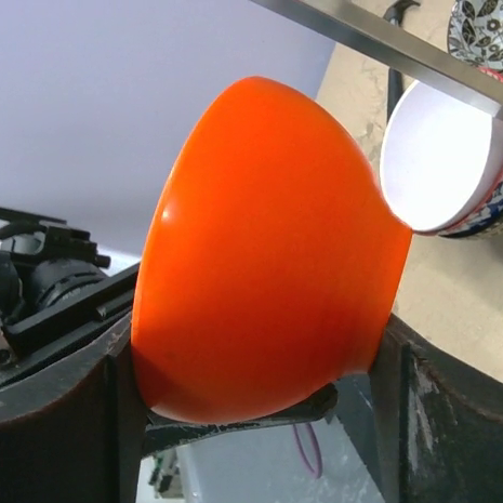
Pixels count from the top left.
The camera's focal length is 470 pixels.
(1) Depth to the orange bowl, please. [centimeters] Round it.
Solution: 10 cm
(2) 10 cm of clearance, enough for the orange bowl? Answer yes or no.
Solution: yes
